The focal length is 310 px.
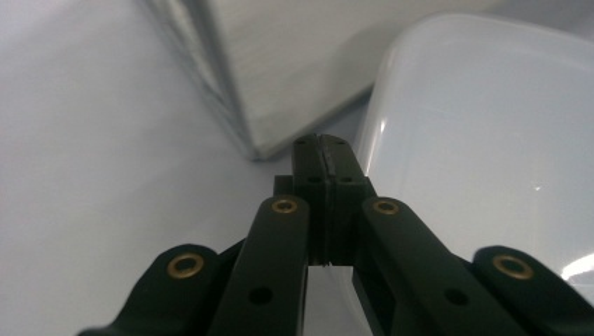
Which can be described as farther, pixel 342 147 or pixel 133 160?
pixel 133 160

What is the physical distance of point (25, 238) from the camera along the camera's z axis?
0.149m

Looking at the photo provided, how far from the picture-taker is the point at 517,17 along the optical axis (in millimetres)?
191

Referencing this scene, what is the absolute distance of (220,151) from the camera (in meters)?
0.163

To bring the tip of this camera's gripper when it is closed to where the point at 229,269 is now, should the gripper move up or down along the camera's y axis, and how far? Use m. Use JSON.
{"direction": "down", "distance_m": 0.026}

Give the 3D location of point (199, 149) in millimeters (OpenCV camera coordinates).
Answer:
(-52, -10, 163)

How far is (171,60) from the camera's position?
6.92 inches

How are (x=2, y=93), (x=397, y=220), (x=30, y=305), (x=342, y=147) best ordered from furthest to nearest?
(x=2, y=93) → (x=30, y=305) → (x=342, y=147) → (x=397, y=220)

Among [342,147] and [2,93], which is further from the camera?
[2,93]

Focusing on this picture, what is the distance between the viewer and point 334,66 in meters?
0.166

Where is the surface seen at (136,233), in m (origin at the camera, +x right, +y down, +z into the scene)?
(-0.080, 0.032, 0.151)

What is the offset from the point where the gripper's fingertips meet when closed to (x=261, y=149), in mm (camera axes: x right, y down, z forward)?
(-23, -5, 50)

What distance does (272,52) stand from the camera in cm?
16.8

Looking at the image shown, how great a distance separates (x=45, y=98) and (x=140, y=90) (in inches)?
2.04

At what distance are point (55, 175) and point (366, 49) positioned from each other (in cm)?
17.9

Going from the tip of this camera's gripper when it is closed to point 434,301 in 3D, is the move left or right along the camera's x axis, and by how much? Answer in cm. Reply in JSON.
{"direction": "right", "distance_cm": 1.8}

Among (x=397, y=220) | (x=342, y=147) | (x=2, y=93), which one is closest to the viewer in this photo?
(x=397, y=220)

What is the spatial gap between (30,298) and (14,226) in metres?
0.037

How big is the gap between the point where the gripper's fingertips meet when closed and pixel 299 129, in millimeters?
54

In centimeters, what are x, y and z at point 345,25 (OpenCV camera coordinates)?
(2.7, -8.1, 17.2)

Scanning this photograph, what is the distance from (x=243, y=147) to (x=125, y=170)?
0.063 meters

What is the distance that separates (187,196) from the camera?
15.7cm

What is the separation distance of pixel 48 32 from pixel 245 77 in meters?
0.123

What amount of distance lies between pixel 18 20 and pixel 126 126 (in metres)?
0.097

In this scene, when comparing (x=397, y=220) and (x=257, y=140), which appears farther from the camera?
(x=257, y=140)

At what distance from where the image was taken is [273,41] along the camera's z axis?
16.9cm

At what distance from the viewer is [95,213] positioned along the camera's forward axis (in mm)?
153
